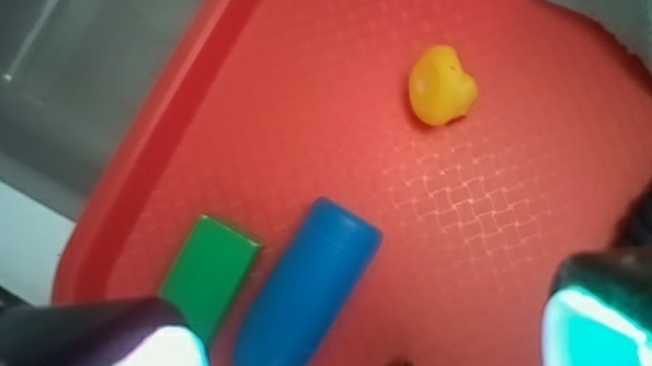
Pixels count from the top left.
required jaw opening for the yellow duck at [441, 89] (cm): 2.7
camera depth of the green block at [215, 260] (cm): 19.6
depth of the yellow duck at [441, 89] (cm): 19.7
